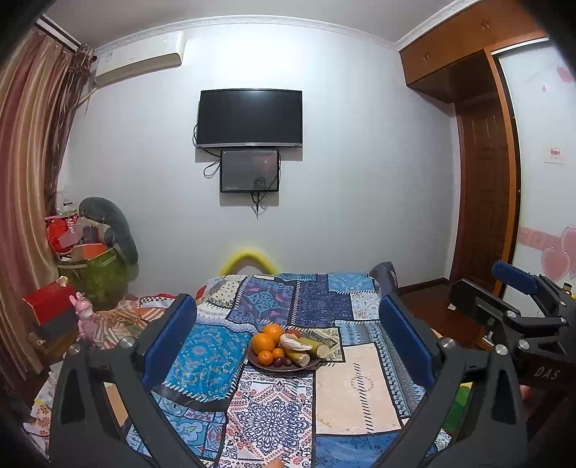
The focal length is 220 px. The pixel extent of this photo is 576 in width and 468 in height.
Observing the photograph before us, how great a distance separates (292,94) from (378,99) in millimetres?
780

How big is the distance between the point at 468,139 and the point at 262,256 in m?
2.298

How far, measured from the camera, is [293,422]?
293 mm

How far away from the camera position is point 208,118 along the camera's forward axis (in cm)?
129.6

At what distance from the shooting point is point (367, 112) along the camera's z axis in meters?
1.548

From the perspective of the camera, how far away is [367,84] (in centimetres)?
150.1

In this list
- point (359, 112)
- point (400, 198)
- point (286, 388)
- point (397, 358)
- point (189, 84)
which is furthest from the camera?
point (400, 198)

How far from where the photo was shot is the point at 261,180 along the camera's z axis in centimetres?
143.6

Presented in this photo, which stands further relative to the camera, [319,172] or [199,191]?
[319,172]

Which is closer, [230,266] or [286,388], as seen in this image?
[286,388]

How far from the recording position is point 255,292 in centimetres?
77.2

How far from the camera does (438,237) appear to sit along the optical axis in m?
1.909

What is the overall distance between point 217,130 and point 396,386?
62.33 inches

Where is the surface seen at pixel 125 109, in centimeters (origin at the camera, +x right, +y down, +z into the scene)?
(-130.1, -97.6, 119.6)

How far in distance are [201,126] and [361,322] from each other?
1.459 meters

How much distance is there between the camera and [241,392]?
1.174ft

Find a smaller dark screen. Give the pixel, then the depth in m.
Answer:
(249, 171), 1.410 m

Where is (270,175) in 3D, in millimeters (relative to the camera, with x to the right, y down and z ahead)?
(-126, -378, 1440)
